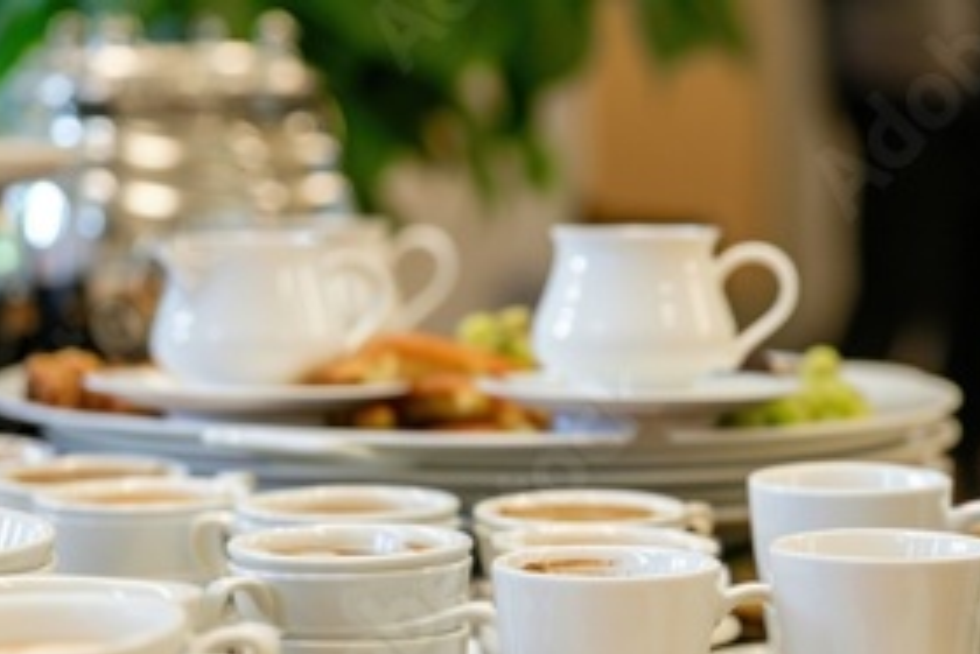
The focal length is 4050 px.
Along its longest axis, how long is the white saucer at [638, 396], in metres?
Around 0.13 meters
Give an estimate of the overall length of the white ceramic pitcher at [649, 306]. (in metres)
Around 0.11 meters
